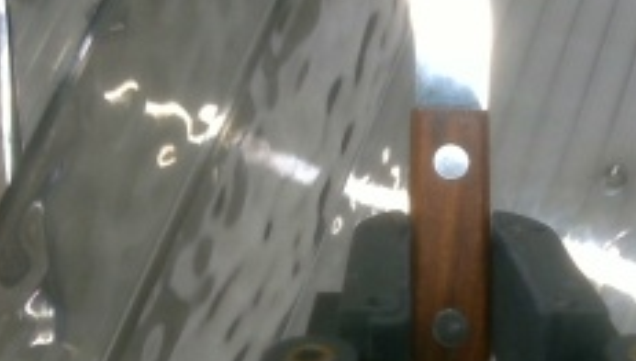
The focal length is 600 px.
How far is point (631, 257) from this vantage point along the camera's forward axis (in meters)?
0.156

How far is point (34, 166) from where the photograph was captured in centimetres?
12.7

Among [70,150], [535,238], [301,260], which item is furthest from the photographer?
[301,260]

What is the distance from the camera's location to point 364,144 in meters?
0.189

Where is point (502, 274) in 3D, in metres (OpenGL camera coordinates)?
(0.026, -0.013, -0.082)

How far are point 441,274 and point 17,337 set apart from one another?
9.8 centimetres

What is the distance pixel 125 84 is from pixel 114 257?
4.4 centimetres

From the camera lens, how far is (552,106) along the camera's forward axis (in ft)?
0.575

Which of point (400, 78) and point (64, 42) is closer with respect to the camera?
point (400, 78)

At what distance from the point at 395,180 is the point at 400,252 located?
104 mm

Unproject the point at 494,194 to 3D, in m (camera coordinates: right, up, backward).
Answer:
(0.052, -0.004, -0.173)

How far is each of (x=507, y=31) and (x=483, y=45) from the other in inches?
4.28

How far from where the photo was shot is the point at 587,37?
179 millimetres

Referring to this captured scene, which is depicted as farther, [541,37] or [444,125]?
[541,37]

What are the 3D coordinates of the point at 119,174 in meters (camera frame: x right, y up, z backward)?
(-0.046, 0.001, -0.149)

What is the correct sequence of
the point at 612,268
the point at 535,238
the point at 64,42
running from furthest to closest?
1. the point at 64,42
2. the point at 612,268
3. the point at 535,238

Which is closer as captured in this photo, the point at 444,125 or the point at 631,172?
the point at 444,125

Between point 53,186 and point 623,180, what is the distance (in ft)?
0.477

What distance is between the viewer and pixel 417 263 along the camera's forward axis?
0.085 m

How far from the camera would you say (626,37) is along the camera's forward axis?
17.5 centimetres

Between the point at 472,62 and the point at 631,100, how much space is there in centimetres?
10.8

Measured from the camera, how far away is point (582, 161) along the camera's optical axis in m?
0.168

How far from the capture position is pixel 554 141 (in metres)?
0.172
